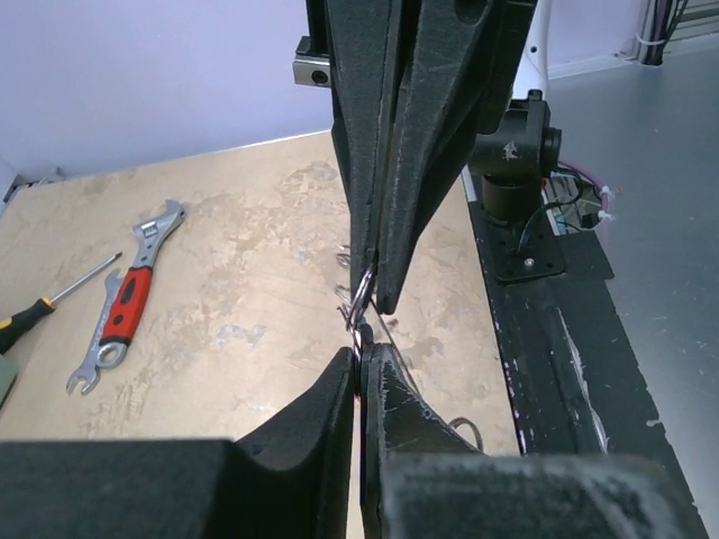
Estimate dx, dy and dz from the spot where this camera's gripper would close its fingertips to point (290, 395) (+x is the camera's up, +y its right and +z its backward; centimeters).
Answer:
(-9.6, -6.8, -32.0)

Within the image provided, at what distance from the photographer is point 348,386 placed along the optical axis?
4.45 inches

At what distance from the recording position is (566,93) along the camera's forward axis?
660 mm

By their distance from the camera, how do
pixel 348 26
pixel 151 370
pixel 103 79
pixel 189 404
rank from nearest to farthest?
1. pixel 348 26
2. pixel 189 404
3. pixel 151 370
4. pixel 103 79

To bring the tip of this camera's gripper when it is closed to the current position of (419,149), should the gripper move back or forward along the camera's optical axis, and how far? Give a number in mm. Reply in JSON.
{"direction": "back", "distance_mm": 24}

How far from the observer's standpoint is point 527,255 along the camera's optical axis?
1.623ft

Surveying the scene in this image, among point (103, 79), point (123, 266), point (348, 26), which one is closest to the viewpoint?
point (348, 26)

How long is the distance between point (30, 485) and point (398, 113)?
0.112 meters

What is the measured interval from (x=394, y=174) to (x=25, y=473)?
105 millimetres

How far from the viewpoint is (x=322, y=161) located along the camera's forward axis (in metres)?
0.693

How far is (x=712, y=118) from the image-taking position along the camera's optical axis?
22.33 inches

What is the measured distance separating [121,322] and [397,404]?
540 millimetres

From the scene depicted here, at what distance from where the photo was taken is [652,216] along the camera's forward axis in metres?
0.495

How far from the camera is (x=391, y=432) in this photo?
0.085 m

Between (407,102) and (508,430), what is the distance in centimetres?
34.8

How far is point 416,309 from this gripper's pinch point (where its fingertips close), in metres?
0.355

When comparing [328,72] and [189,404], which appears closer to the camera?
[328,72]

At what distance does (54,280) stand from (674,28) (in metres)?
0.902

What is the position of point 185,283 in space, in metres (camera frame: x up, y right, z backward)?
(-0.017, -0.208, -0.598)

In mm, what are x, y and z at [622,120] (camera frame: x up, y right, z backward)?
(192, 339, -600)

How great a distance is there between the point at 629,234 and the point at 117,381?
0.561 m

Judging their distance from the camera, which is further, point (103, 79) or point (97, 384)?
point (103, 79)

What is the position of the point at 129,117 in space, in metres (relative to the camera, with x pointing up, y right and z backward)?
(0.240, -0.361, -0.787)

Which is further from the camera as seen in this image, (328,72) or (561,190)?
(561,190)

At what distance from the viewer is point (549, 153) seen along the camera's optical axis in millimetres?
442

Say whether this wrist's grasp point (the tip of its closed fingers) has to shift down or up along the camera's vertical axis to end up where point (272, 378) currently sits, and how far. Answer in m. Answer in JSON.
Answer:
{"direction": "down", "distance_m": 0.083}

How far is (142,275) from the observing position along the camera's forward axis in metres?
0.603
